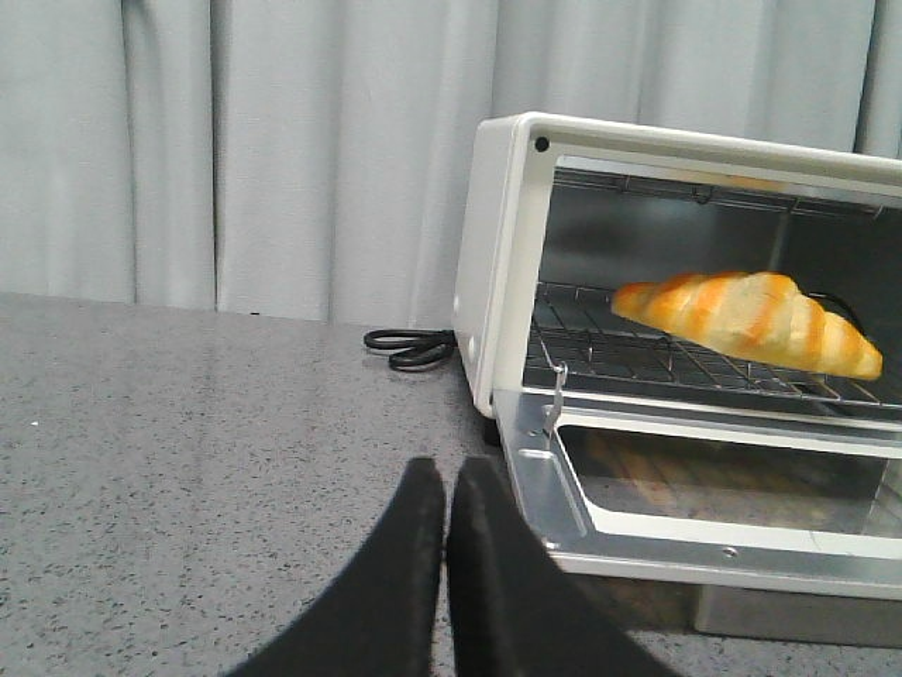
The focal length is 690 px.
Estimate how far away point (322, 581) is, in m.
0.292
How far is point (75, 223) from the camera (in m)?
0.635
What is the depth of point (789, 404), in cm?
45.8
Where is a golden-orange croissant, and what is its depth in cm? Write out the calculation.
Position in the image: (743, 316)
Edge pixels: (742, 357), (758, 272)
Size in pixels = sqrt((758 - 742)^2 + (357 - 272)^2) = 86 px
True size ≈ 5.4 cm
Depth = focal length * true size / size in pixels = 690 * 5.4 / 86 = 43.3 cm
